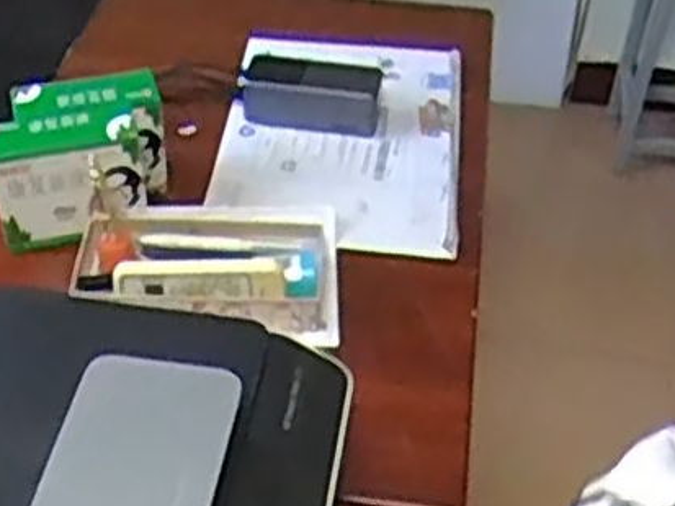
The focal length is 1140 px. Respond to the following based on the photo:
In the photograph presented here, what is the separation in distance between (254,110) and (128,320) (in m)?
0.498

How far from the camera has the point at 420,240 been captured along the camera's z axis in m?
1.024

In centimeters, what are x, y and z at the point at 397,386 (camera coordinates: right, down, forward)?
(4.7, 10.3, 88.5)

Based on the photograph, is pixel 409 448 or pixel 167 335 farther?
pixel 409 448

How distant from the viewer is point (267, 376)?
69.9cm

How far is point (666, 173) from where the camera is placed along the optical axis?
259.3 cm

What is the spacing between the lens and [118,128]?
95.2 cm

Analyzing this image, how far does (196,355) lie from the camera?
66.4cm

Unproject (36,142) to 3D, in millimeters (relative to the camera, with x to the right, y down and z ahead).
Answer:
(-249, -92, 938)

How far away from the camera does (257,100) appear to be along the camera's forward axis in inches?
45.28

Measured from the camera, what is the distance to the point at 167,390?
62.0cm

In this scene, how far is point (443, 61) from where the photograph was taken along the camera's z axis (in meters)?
1.252

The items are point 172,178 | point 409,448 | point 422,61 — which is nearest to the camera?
point 409,448

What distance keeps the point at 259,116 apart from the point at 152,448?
612 millimetres

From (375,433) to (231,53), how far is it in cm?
54.5

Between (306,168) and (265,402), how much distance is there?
462 millimetres

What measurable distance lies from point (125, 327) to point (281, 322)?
249 mm

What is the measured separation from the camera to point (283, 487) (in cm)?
66.3

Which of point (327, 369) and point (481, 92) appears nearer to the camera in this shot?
point (327, 369)

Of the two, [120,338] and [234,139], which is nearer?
[120,338]

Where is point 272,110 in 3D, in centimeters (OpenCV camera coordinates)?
(-6.6, -14.4, 115.0)

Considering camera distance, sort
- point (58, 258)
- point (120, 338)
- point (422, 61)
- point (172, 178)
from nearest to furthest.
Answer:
point (120, 338)
point (58, 258)
point (172, 178)
point (422, 61)

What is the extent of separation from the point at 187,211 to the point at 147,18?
370 millimetres
